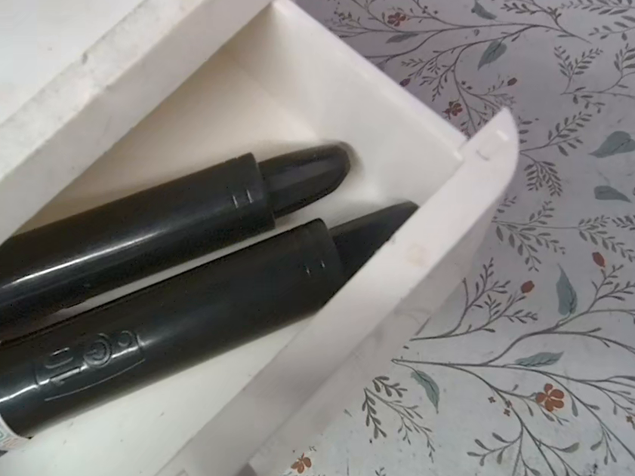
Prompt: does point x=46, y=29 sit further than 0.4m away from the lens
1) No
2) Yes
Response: 1) No

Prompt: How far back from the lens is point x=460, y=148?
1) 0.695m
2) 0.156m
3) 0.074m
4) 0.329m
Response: 2) 0.156m

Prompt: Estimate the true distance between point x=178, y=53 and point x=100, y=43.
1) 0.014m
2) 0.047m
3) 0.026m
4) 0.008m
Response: 3) 0.026m

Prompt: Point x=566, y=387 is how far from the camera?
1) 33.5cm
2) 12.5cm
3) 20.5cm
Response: 1) 33.5cm

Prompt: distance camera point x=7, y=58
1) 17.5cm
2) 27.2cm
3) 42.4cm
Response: 1) 17.5cm

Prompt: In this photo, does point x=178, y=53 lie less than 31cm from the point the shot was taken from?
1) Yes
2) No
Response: 1) Yes

